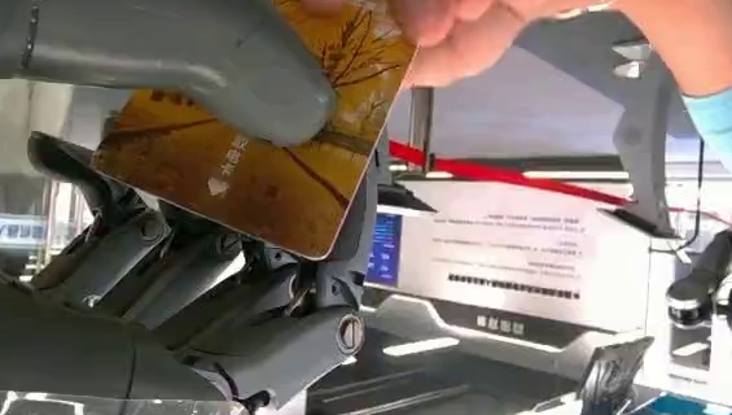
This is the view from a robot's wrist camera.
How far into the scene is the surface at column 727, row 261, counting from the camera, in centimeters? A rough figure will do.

In camera coordinates, the surface at column 727, row 261 has a depth of 167 centimeters.

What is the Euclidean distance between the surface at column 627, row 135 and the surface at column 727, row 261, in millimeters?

Between the surface at column 627, row 135 and the surface at column 727, row 261, the distance is 1843 millimeters.

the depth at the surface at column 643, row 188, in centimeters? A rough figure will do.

From the lens, the surface at column 643, row 188 is about 329 centimeters away.

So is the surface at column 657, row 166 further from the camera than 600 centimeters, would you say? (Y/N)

N

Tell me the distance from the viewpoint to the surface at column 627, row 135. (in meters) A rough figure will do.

The distance from the camera to the surface at column 627, row 135 is 3.36 meters.

